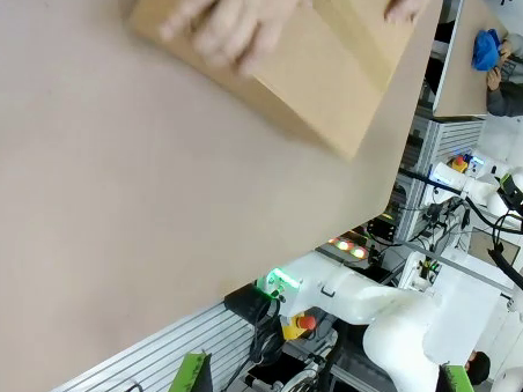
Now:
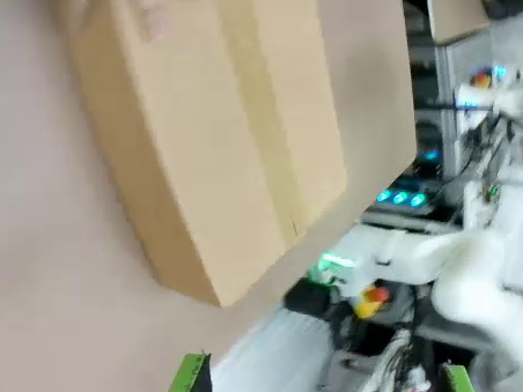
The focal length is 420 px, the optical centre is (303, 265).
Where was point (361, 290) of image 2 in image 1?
[294, 313]
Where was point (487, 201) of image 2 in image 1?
[424, 274]
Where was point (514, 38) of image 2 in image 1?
[502, 136]
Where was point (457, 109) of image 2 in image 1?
[428, 182]
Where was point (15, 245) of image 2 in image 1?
[45, 146]
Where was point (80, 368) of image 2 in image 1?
[50, 287]
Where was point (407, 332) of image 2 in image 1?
[318, 367]
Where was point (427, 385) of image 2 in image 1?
out of view
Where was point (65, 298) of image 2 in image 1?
[65, 215]
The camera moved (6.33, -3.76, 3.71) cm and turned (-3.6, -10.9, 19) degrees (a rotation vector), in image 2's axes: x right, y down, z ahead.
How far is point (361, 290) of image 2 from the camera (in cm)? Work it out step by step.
Match in image 1: (294, 313)
Lens distortion: small
With the camera's turn undone = (294, 313) rotated by (3.6, 10.9, -19) degrees = (385, 274)
Shift in x = 385 − 361 = 24 px
Pixels from centre = 385 − 303 = 82 px
Depth = (focal length × move right − pixels from centre × move ahead) / shift = (420 × 6.33 − 82 × 3.71) / 24 = (2658.6 − 304.22) / 24 = 2354.38 / 24 = 98.1 cm
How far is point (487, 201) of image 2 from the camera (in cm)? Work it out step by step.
Match in image 1: (424, 274)
Lens distortion: too large to triangulate
Estimated depth ≈ 198.0 cm
